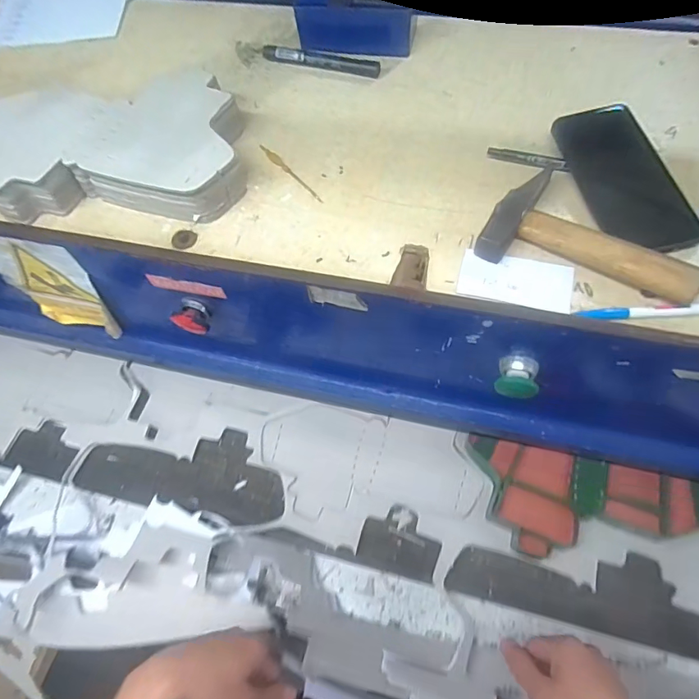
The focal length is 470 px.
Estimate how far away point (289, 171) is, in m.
0.477
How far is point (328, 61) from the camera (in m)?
0.544
